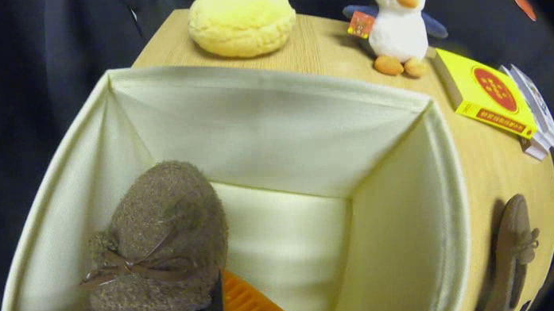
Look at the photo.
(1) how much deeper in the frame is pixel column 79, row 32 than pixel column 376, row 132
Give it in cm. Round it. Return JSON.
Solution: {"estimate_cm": 29}
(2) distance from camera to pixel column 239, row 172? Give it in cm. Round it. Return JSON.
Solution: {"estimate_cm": 23}
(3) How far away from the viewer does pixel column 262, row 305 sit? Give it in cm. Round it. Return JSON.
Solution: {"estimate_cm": 10}
